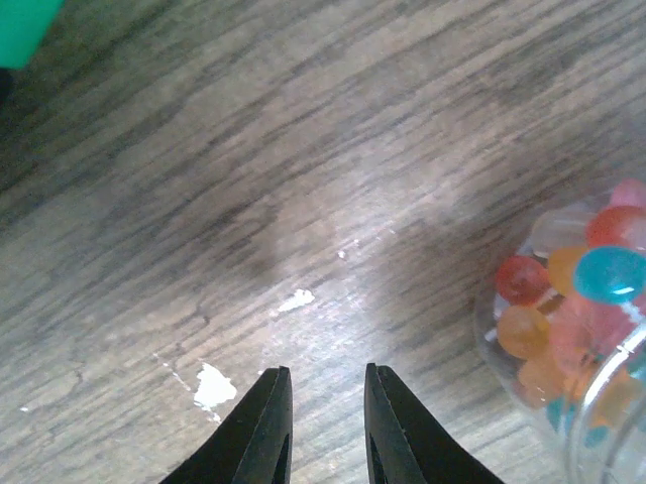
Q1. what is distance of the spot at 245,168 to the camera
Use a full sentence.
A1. The scene depth at the spot at 245,168 is 4.1 inches.

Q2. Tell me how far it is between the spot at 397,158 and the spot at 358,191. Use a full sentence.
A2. Measured in 3D, the distance from the spot at 397,158 to the spot at 358,191 is 0.5 inches.

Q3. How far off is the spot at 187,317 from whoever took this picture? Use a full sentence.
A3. From the viewpoint of this photo, the spot at 187,317 is 4.7 inches away.

